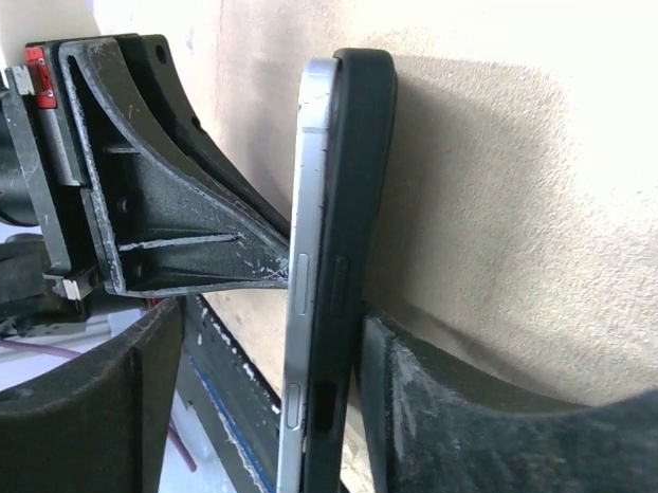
[INFO] the black phone case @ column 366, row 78 distance (gripper tips): 7.5 centimeters
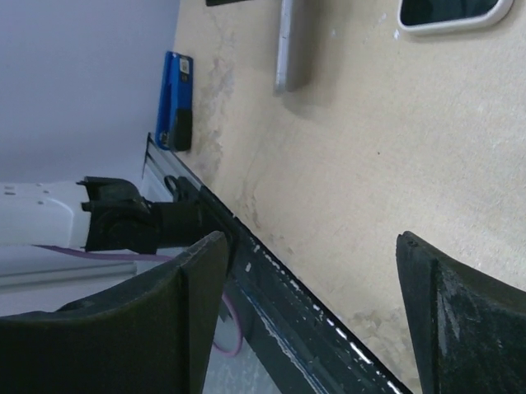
[INFO] the phone @ column 429, row 15 distance (gripper tips): 17.3 centimeters
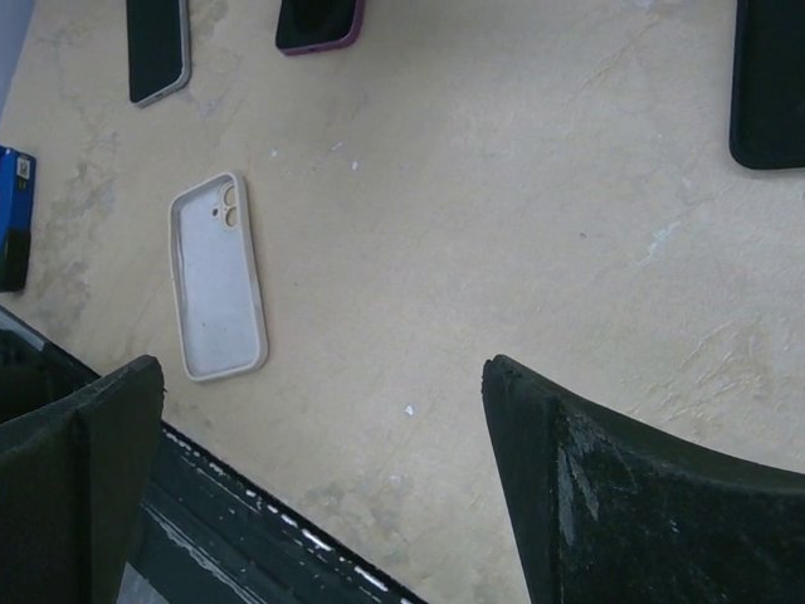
[INFO] the white case @ column 213, row 261 distance (gripper tips): 29.2 centimeters
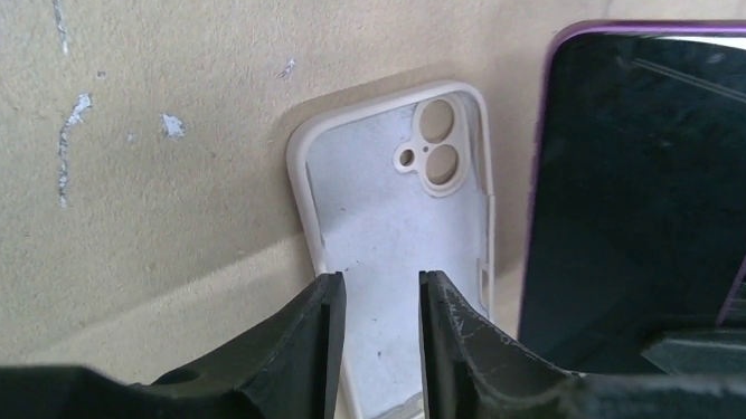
[INFO] the phone case @ column 396, row 212 distance (gripper tips): 4.3 centimeters
